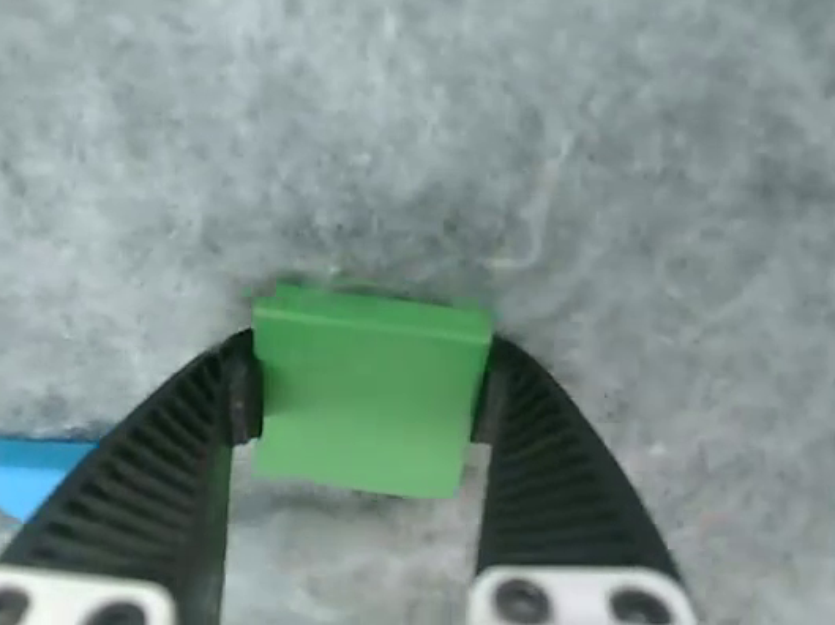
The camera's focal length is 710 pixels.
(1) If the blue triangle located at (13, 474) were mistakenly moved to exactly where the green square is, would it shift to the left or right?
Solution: Right
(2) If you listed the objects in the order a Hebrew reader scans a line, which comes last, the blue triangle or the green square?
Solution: The blue triangle
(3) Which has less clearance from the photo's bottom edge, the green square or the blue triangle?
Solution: The blue triangle
